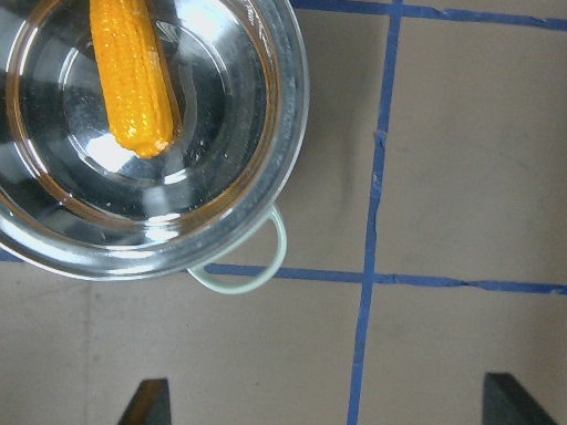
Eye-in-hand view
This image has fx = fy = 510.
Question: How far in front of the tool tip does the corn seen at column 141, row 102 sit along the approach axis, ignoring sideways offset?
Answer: 20.1 cm

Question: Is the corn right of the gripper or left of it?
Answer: Left

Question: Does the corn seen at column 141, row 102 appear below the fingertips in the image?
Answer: No

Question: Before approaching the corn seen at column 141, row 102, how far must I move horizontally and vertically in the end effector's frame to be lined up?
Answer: Left: 11.1 cm / up: 10.7 cm

